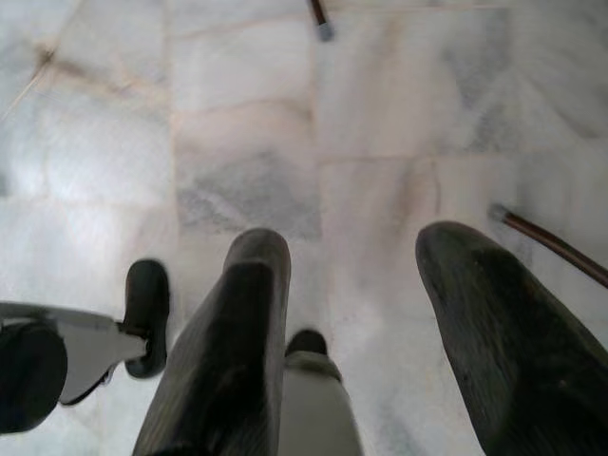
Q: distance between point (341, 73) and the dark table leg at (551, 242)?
Approx. 46.4 centimeters
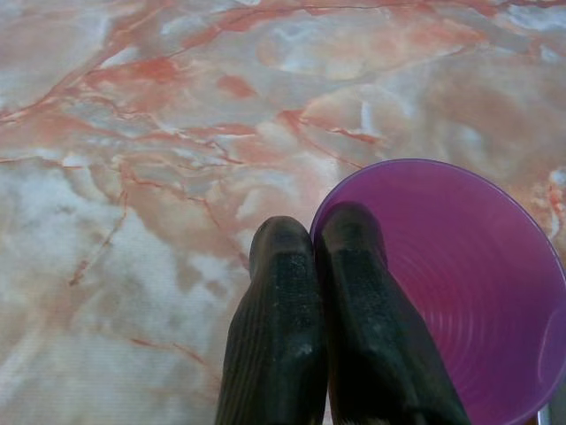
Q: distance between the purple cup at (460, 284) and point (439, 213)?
Approx. 2.6 centimeters
